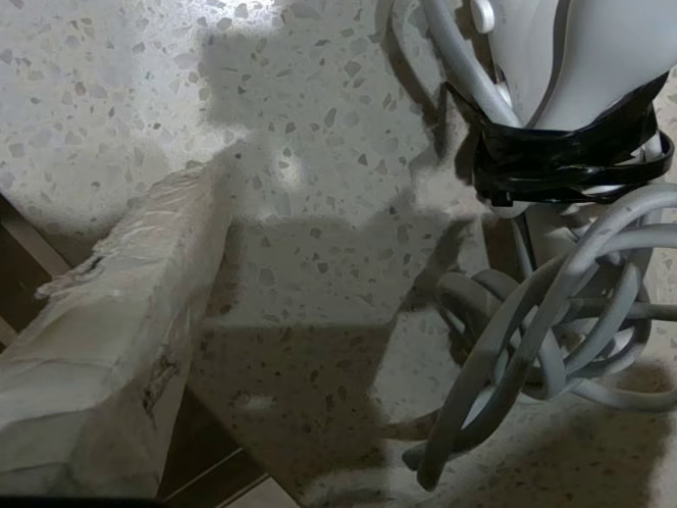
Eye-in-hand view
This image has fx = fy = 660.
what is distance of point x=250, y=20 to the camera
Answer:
About 0.177 metres
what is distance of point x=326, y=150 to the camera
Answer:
About 0.194 metres
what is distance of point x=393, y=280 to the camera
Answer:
About 0.212 metres
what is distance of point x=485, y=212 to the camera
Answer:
About 0.207 metres
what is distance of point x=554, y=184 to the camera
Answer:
About 0.165 metres
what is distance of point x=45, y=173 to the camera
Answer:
About 0.184 metres
